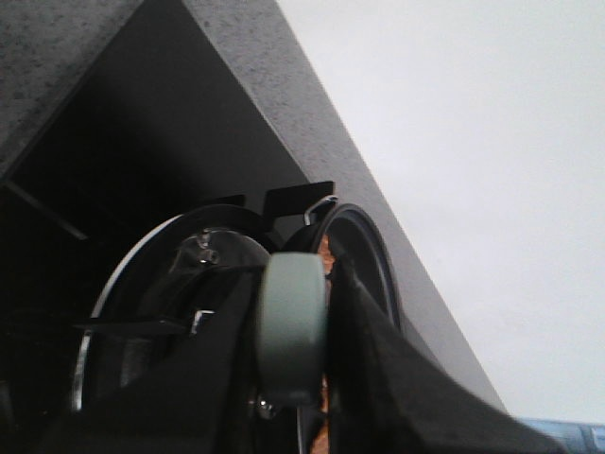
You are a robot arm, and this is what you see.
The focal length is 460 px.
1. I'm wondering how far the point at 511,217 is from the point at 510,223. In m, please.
About 0.013 m
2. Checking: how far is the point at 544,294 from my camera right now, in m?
About 0.641 m
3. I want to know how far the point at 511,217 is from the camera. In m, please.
About 0.524 m
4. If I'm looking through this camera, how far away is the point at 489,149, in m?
About 0.450 m
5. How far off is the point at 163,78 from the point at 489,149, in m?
About 0.320 m
